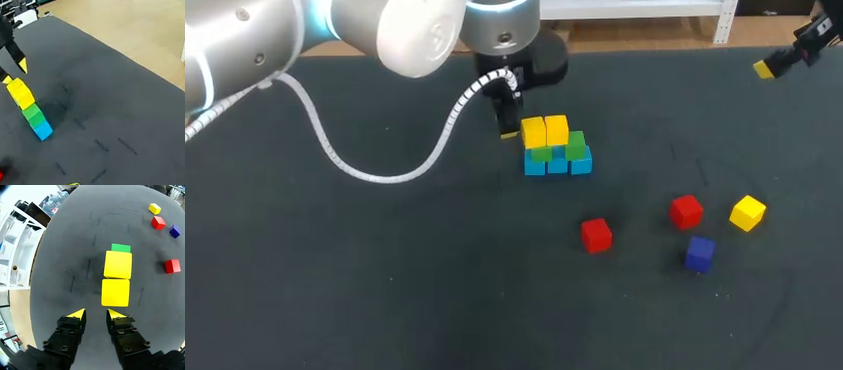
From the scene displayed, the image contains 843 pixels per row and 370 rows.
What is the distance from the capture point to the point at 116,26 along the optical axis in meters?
2.187

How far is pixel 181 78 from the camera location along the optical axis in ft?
4.627

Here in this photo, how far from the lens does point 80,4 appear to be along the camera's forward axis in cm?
292.7

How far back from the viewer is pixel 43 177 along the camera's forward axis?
0.998ft

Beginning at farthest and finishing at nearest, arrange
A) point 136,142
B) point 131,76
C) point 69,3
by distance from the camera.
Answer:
point 69,3 > point 131,76 > point 136,142

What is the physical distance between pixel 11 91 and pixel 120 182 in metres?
0.261

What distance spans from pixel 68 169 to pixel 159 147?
0.164 m

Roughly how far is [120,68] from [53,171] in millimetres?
291

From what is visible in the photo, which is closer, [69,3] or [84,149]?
[84,149]

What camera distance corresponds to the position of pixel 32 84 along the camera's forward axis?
49.0 centimetres

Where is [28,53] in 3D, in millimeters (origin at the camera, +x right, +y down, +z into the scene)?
(-225, -134, 615)

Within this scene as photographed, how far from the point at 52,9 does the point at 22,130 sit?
121.20 inches

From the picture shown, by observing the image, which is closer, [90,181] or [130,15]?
[90,181]

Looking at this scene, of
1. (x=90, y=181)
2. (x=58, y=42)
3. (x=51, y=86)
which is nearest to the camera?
(x=90, y=181)

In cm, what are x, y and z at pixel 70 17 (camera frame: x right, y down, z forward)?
(-37.9, -107.6, 258.5)

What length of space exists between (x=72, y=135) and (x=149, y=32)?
1.935m

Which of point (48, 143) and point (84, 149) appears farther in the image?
point (48, 143)

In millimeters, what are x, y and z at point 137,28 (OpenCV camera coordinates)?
(480, -757, 2089)

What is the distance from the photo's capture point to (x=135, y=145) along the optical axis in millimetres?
312

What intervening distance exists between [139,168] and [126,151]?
38mm

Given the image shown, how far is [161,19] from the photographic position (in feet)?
7.360

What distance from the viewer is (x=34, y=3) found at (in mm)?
2844

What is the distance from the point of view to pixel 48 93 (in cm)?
45.2
